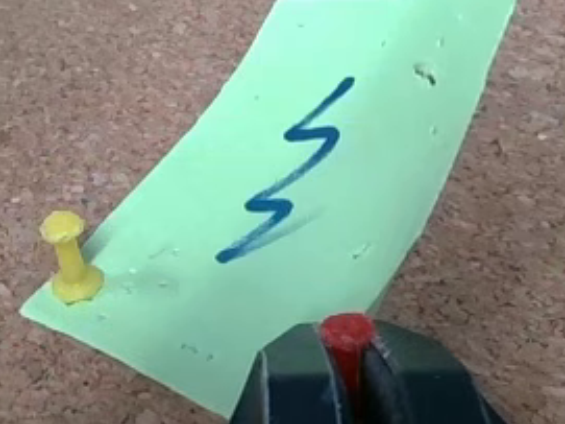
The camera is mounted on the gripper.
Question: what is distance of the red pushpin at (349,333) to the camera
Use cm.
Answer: Approximately 9.7 centimetres

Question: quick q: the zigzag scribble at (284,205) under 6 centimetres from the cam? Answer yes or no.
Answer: No

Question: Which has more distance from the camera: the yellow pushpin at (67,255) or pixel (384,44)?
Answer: Pixel (384,44)

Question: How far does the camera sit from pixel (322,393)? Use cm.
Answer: Approximately 7.9 centimetres

